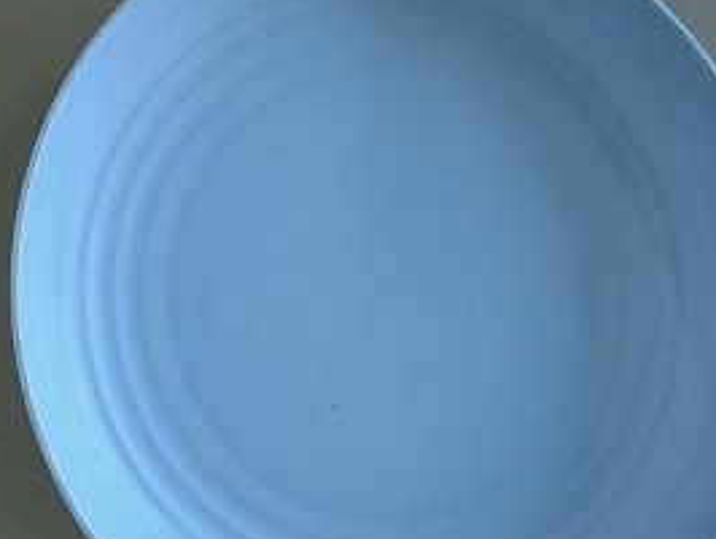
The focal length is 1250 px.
Operator: What's the z-distance of the plate at (399, 297) from the camera? A rough figure will do.
Robot: It's 374 mm away.
